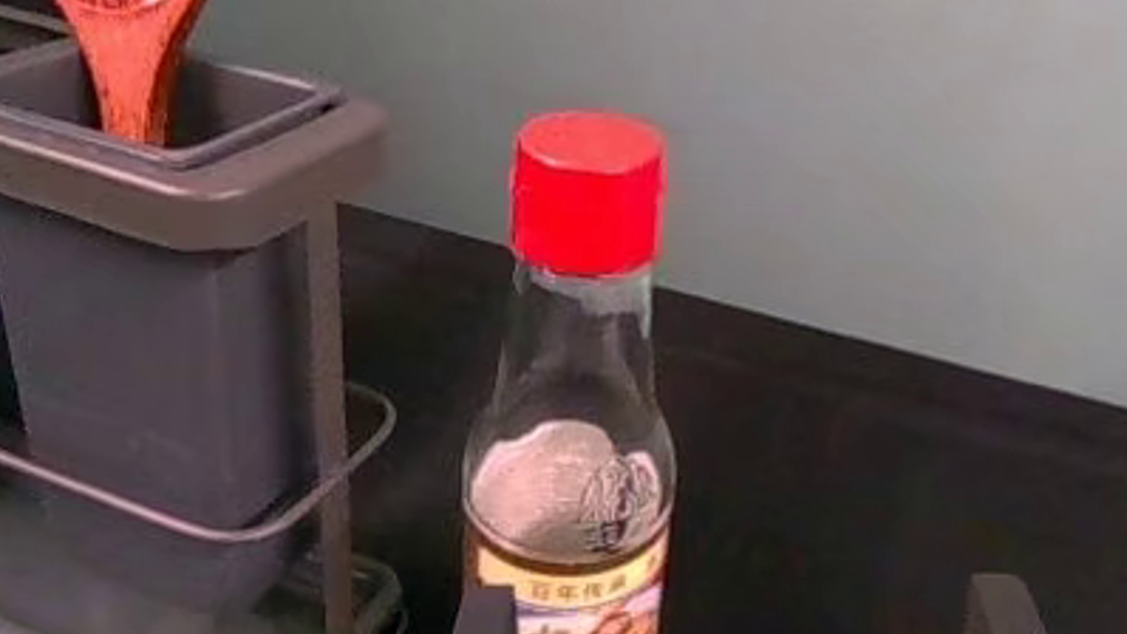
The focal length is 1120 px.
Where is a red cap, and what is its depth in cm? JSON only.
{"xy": [590, 168], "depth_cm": 20.0}
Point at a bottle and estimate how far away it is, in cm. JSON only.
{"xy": [570, 451], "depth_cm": 22.2}
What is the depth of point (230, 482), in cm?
23.9
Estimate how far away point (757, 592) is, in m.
0.354
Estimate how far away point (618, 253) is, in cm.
20.7
